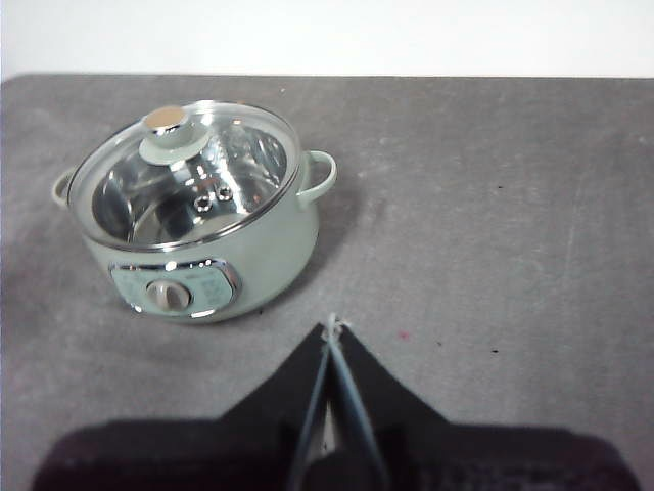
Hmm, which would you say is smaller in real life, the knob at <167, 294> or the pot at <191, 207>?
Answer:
The knob.
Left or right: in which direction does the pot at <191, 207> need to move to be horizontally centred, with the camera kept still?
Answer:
Right.
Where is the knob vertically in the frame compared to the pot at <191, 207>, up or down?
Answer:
Down.
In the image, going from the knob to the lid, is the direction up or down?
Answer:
Up.
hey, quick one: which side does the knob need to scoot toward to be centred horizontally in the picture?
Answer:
Right.
